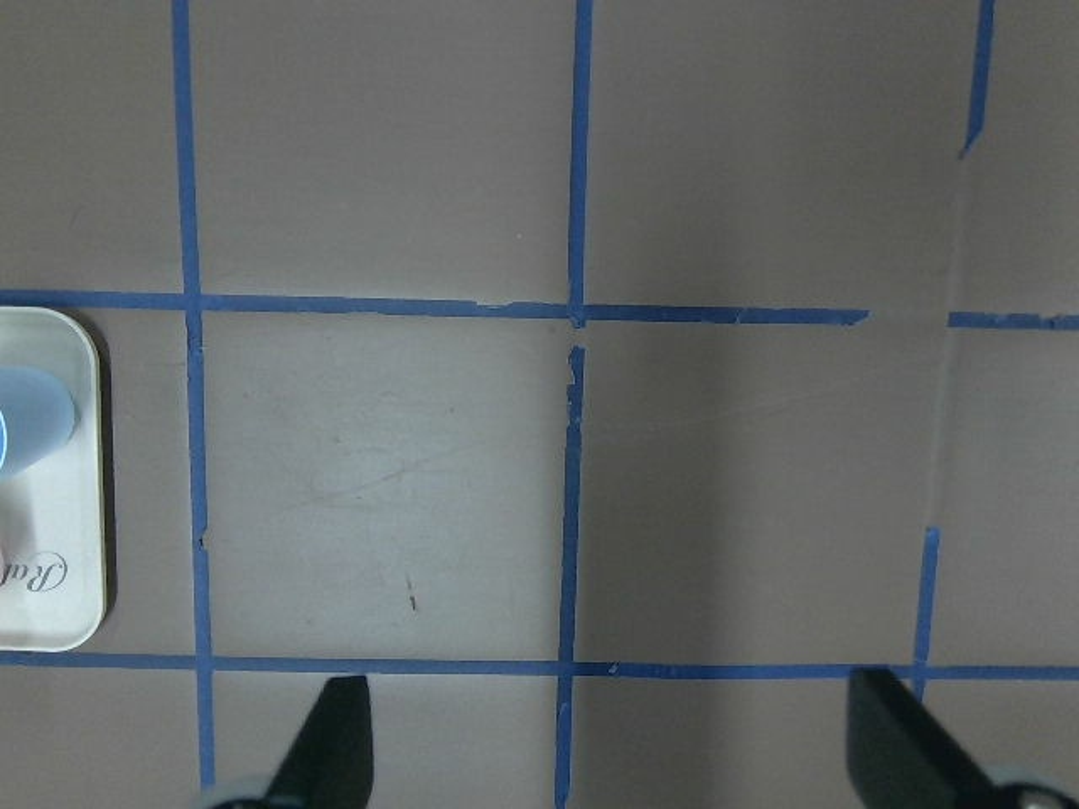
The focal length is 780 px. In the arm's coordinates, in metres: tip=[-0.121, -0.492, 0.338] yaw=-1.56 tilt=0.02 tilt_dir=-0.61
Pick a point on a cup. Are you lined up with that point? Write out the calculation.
Cup: at (36, 400)
Going straight down, the gripper lands at: (561, 445)
Error right in the image ≈ -0.304 m
Error up in the image ≈ 0.039 m
Image right, in the arm's axes = (cos(yaw), sin(yaw)) = (cos(-1.56), sin(-1.56)) = (0.011, -1.000)
Image up, in the arm's axes = (-sin(yaw), cos(yaw)) = (1.000, 0.011)
Move = error right * image right + error up * image up = -0.304 * (0.011, -1.000) + 0.039 * (1.000, 0.011) = (0.036, 0.304) m
Goal = tip + move = (-0.121, -0.492) + (0.036, 0.304) = (-0.085, -0.188) m
Length of the move = sqrt(0.036^2 + 0.304^2) = 0.306 m
Lined up (within 0.02 m)? 0.306 >= 0.02, so no
